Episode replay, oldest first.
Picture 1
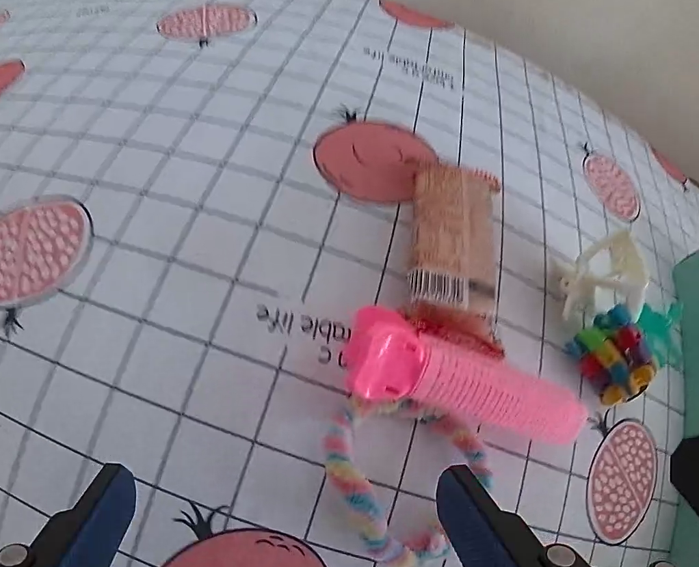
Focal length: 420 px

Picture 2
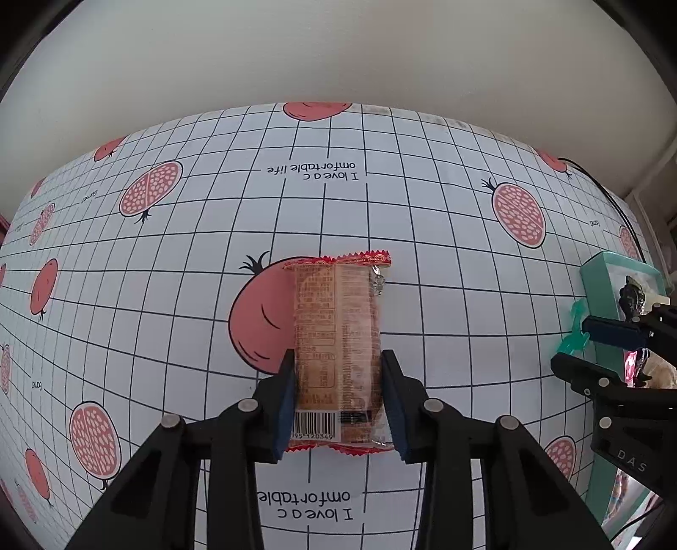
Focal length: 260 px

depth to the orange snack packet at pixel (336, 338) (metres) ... 0.11
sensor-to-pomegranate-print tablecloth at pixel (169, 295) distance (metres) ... 0.14
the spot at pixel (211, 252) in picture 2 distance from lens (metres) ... 0.15
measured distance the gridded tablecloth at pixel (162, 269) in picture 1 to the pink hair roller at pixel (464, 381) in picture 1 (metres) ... 0.13
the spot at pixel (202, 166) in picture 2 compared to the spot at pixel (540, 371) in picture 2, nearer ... spot at pixel (540, 371) in picture 2
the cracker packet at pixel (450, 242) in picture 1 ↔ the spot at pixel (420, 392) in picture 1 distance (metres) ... 0.06
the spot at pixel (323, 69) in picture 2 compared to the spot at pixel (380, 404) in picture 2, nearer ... spot at pixel (380, 404) in picture 2
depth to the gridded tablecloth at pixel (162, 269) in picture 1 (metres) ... 0.16
